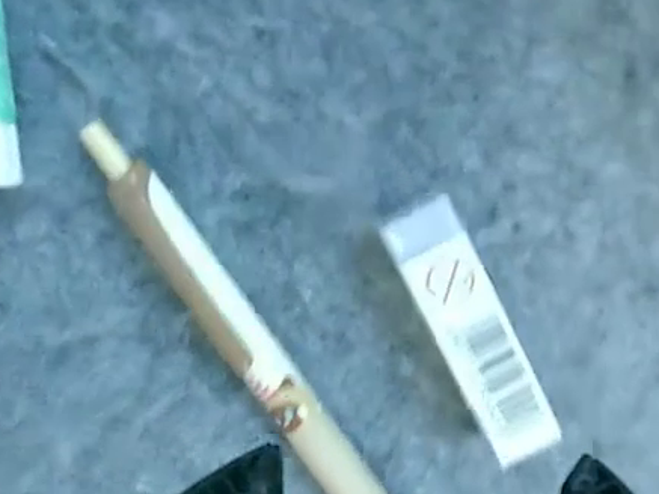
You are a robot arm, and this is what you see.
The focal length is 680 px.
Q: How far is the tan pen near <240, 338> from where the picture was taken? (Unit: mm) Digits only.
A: 152
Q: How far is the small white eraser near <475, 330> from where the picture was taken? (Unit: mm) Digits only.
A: 146
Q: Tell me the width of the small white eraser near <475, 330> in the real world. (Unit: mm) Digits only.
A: 16
